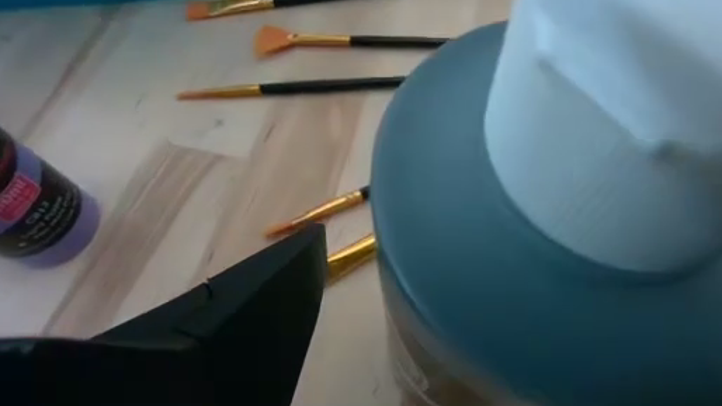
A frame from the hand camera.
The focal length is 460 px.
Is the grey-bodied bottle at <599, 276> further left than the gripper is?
no

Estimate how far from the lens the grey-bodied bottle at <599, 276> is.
The grey-bodied bottle at <599, 276> sits about 5.6cm away.

